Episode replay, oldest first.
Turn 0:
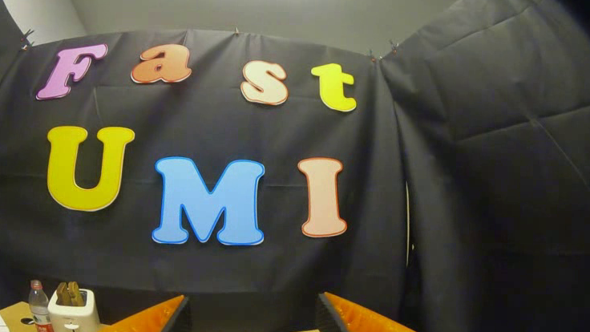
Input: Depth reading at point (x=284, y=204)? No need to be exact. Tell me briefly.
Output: Maybe 32 inches.
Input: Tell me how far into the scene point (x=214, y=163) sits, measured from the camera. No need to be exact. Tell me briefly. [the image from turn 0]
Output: 31 inches.
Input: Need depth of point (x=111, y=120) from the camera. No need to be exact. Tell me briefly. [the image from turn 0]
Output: That's 28 inches.
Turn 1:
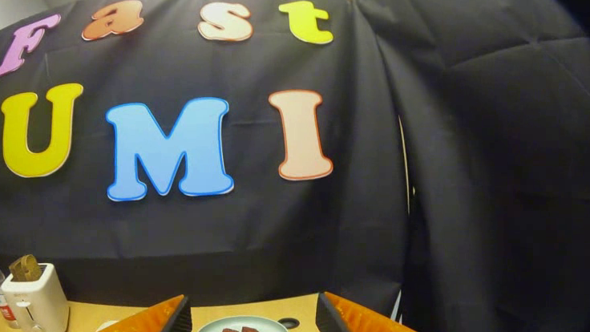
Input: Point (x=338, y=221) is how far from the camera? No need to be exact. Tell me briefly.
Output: Maybe 29 inches.
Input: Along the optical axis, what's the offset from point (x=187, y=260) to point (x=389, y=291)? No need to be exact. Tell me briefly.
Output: It's 5 inches deeper.
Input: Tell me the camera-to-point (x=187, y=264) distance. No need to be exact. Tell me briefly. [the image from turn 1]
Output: Around 23 inches.
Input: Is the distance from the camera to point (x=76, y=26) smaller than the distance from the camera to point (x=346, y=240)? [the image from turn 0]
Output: No.
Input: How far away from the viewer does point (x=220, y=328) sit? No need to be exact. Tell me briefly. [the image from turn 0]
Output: Somewhere near 25 inches.
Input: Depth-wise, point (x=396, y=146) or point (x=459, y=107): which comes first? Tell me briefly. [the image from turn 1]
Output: Looks like point (x=459, y=107).
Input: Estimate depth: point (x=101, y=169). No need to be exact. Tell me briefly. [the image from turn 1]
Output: About 22 inches from the camera.
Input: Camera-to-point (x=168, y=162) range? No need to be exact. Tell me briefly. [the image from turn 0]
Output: I'd estimate 29 inches.
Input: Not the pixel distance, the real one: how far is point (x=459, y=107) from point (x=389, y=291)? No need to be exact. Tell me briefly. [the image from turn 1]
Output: Close to 27 inches.
